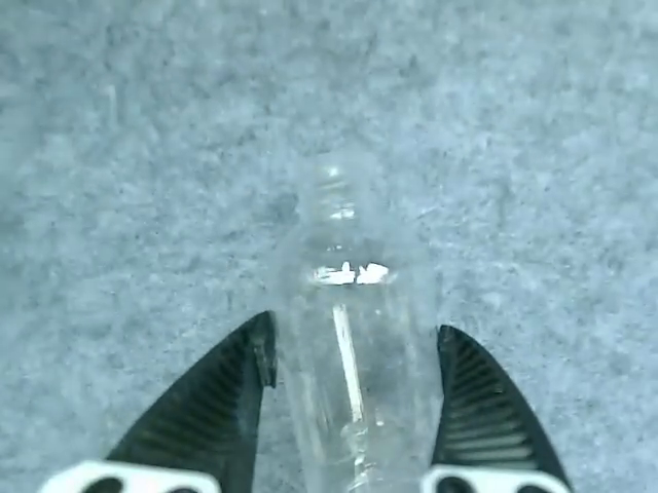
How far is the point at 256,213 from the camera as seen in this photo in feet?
0.436

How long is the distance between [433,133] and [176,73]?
71 mm

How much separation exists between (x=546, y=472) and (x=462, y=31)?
0.104 meters

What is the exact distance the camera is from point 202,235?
0.134m

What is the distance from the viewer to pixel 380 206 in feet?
0.428

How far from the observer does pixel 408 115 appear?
0.416 ft

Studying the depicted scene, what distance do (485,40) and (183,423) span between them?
0.381 ft

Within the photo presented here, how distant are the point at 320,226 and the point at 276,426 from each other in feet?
0.213

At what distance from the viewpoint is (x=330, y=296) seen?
5.20 inches

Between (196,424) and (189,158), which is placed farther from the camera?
(189,158)

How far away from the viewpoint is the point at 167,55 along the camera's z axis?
0.123 meters

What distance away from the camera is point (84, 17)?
0.121 meters

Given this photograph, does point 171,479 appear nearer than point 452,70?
Yes

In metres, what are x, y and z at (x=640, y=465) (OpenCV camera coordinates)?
(0.099, 0.072, 0.153)

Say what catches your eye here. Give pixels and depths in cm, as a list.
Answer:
- uncapped bottle (350, 236): 12.8 cm

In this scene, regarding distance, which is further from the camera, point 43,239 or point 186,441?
point 43,239

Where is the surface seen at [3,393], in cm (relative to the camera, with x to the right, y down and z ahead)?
(-10.6, 4.6, 14.6)

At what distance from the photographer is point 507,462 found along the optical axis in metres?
0.078
